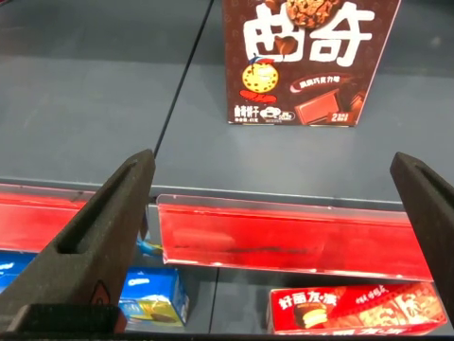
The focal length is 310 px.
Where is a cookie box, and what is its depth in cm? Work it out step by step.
Position in the image: (306, 62)
Edge pixels: (225, 63), (378, 63)
Apparent size = 378 − 225 = 153 px
True size ≈ 8.8 cm
Distance from the camera = focal length × true size / apparent size = 310 × 8.8 / 153 = 17.8 cm
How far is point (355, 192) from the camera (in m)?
0.18
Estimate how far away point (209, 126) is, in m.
0.22
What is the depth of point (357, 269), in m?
0.19
